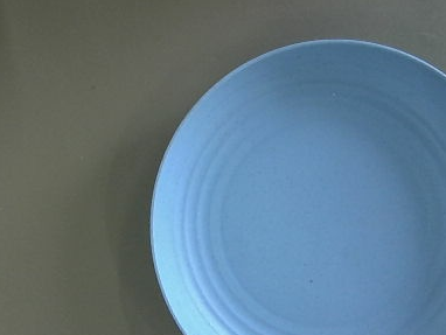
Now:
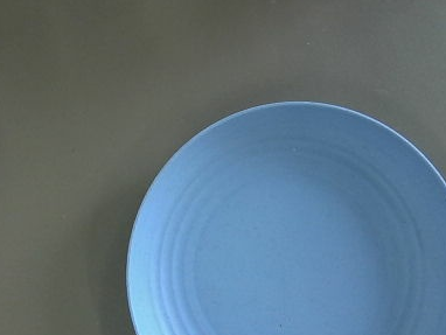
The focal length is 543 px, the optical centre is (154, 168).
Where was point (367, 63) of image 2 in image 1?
[415, 3]
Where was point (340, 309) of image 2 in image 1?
[375, 266]
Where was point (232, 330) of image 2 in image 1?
[260, 285]
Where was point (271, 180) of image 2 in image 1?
[307, 126]
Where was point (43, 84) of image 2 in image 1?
[62, 14]
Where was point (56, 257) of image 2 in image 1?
[73, 202]
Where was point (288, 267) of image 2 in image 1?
[322, 220]
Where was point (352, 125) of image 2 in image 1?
[399, 68]
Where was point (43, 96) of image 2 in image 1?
[62, 27]
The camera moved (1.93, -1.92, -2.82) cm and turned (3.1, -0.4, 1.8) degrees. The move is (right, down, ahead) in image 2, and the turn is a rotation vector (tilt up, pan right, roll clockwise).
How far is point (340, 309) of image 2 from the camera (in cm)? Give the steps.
Same point in image 1: (375, 266)
Lens distortion: small
With the camera's turn undone = (375, 266) rotated by (-3.1, 0.4, -1.8) degrees = (385, 290)
Shift in x = 385 − 340 = 45 px
Pixels from centre = 385 − 154 = 231 px
Depth = (focal length × move right − pixels from centre × move ahead) / shift = (543 × 1.93 − 231 × (-2.82)) / 45 = (1047.99 − (-651.42)) / 45 = 1699.41 / 45 = 37.8 cm
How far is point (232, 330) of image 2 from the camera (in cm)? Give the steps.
Same point in image 1: (260, 285)
Lens distortion: small
With the camera's turn undone = (260, 285) rotated by (-3.1, 0.4, -1.8) degrees = (270, 313)
Shift in x = 270 − 232 = 38 px
Pixels from centre = 270 − 154 = 116 px
Depth = (focal length × move right − pixels from centre × move ahead) / shift = (543 × 1.93 − 116 × (-2.82)) / 38 = (1047.99 − (-327.12)) / 38 = 1375.11 / 38 = 36.2 cm
